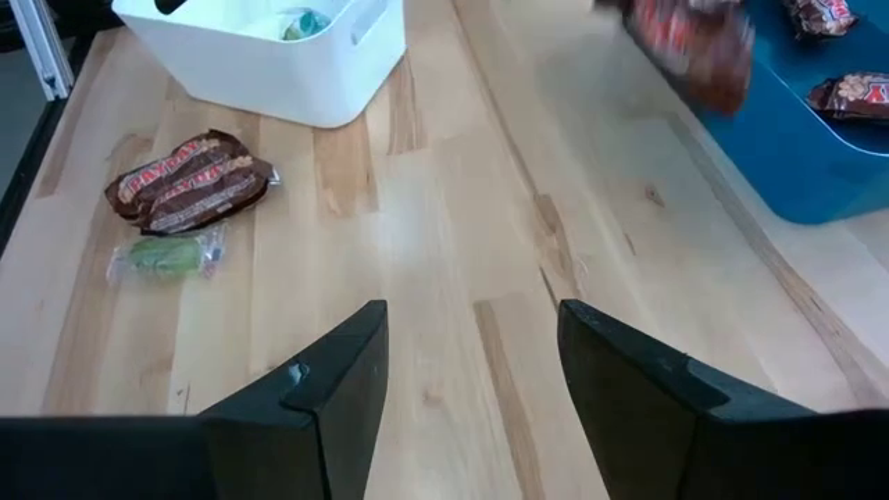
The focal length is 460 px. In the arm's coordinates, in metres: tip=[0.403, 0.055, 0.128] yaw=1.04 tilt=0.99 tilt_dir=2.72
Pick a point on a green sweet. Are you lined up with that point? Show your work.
Green sweet: at (168, 257)
Where the gripper would land, going straight down: (511, 446)
Offset right in the image ≈ -0.207 m
Offset up in the image ≈ 0.113 m
Image right, in the arm's axes = (cos(yaw), sin(yaw)) = (cos(1.04), sin(1.04)) = (0.506, 0.862)
Image up, in the arm's axes = (-sin(yaw), cos(yaw)) = (-0.862, 0.506)
Move = offset right · image right + offset up · image up = -0.207 · (0.506, 0.862) + 0.113 · (-0.862, 0.506) = (-0.202, -0.121) m
Goal = tip + move = (0.403, 0.055) + (-0.202, -0.121) = (0.201, -0.066) m
Length of the move = √((-0.202)² + (-0.121)²) = 0.235 m
Lined up (within 0.02 m)? 0.235 ≥ 0.02, so no
